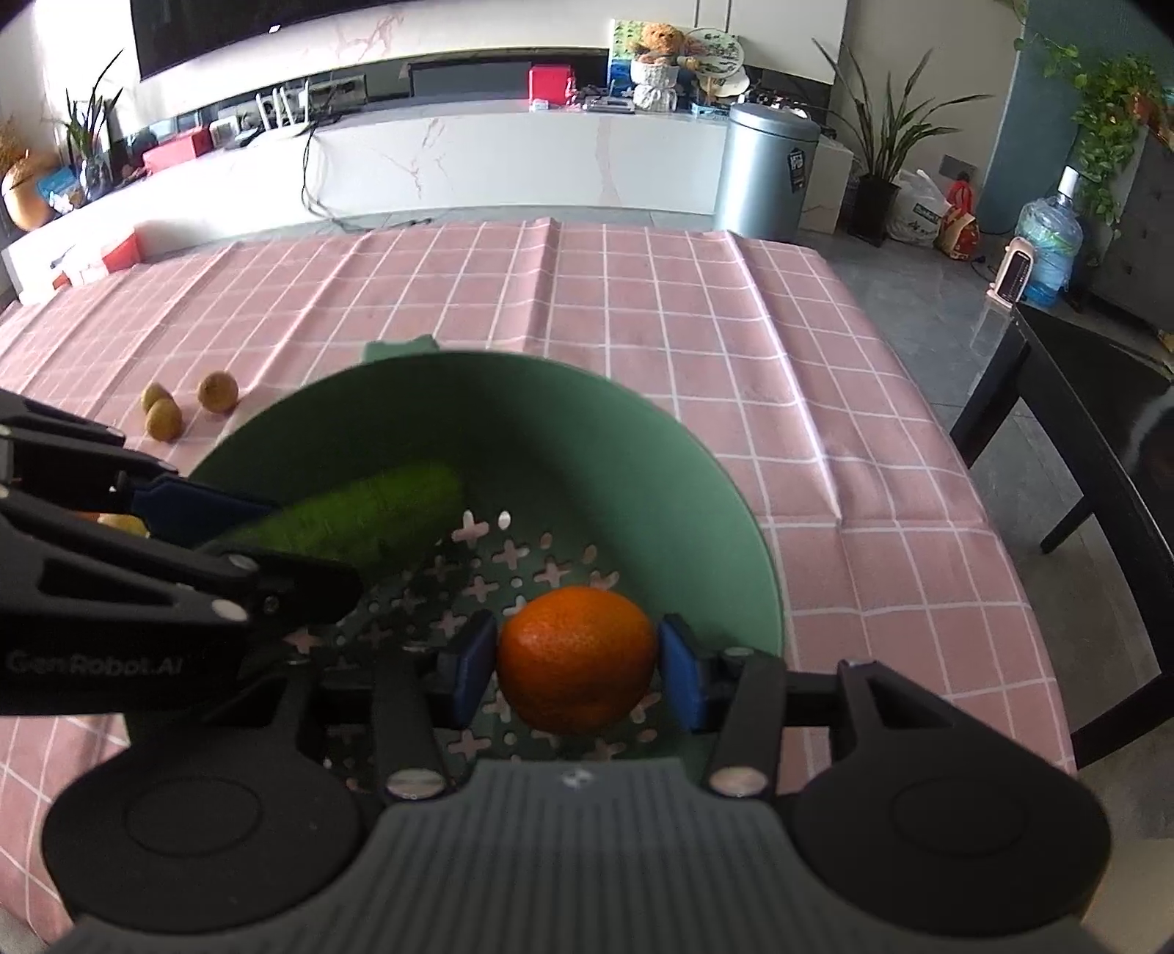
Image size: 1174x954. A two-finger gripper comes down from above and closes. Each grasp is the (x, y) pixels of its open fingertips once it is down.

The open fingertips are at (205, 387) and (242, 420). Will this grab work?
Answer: Yes

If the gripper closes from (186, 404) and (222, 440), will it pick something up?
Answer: No

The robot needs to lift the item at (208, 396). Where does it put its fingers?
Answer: [[192, 406], [257, 391]]

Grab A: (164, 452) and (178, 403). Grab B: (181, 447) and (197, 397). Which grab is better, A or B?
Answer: A

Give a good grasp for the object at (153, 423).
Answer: [[147, 446], [192, 411]]

